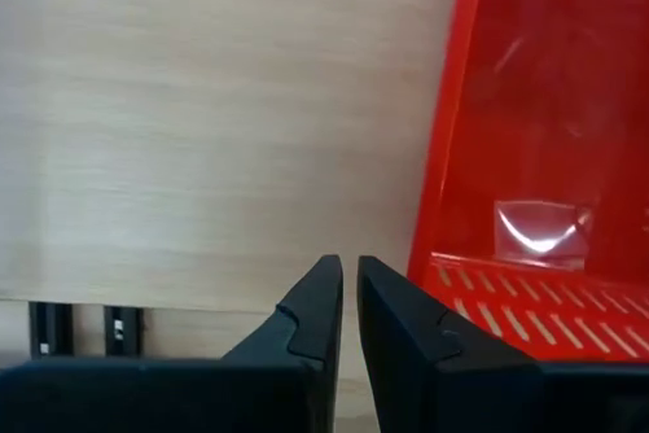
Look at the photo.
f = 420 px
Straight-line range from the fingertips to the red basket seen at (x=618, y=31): 143 millimetres.
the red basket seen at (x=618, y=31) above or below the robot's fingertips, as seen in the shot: Above.
